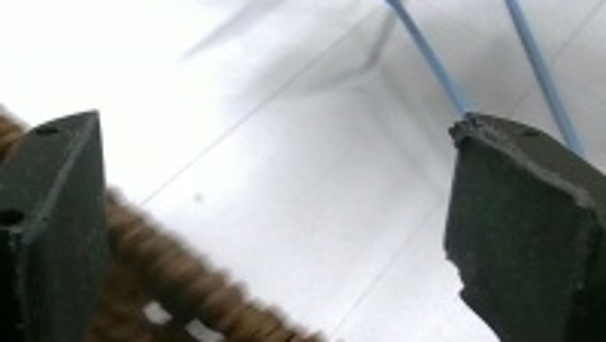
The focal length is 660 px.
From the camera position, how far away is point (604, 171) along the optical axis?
1.076 feet

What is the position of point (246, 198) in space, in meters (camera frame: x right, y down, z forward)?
(-0.024, 0.012, 0.275)

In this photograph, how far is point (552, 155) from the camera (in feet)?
0.324

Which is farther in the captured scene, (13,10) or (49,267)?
(13,10)

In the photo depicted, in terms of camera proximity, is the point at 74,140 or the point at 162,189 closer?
the point at 74,140

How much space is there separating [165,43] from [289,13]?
0.072 metres

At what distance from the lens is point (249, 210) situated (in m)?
0.271

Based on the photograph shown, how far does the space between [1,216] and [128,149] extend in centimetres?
20.7

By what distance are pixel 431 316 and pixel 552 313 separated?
0.173 metres

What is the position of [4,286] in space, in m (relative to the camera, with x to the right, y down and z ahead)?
(-0.035, 0.013, 0.074)

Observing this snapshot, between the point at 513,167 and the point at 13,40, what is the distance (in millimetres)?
276

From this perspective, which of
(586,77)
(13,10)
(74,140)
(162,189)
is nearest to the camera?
(74,140)

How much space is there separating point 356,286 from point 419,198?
0.057m

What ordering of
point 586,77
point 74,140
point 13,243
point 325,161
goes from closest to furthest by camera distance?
point 13,243
point 74,140
point 325,161
point 586,77

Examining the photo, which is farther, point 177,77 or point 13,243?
point 177,77

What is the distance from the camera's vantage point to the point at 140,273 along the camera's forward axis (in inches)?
4.69

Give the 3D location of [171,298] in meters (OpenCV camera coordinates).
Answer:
(-0.024, 0.023, 0.117)

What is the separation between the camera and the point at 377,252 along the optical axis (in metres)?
0.270

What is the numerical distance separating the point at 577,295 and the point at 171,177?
0.693ft

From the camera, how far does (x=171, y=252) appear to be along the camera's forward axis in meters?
0.114

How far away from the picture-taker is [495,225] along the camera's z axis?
0.103 metres

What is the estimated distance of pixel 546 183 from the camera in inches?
3.56

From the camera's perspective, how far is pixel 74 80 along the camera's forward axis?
29.9 cm
